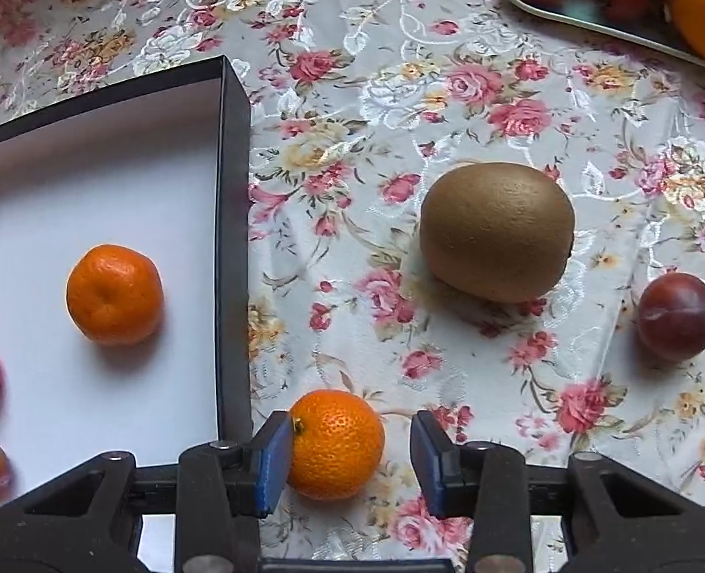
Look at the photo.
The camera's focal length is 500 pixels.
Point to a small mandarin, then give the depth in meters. column 335, row 446, 0.15 m
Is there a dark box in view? Yes
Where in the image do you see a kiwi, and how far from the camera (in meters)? column 497, row 232, 0.16 m
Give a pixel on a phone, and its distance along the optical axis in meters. No phone in view
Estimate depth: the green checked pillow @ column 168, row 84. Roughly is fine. Not visible
